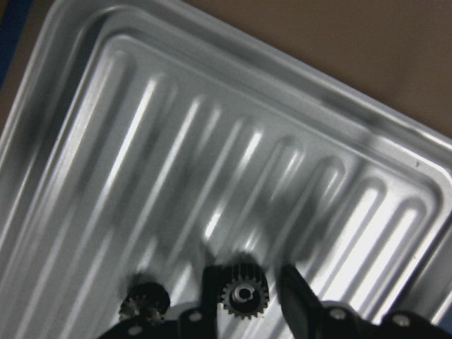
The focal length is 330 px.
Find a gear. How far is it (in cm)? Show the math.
Location: (245, 298)
Edges: (245, 264), (245, 317)
Apparent size = 317 - 264 = 53 px
Actual size ≈ 2.3 cm
Distance from the camera = focal length · actual size / apparent size = 330 · 2.3 / 53 = 14.3 cm
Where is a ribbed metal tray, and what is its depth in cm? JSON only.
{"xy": [170, 145], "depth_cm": 14.8}
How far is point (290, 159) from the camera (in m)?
0.15
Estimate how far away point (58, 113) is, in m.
0.15
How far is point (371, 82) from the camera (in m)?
0.14
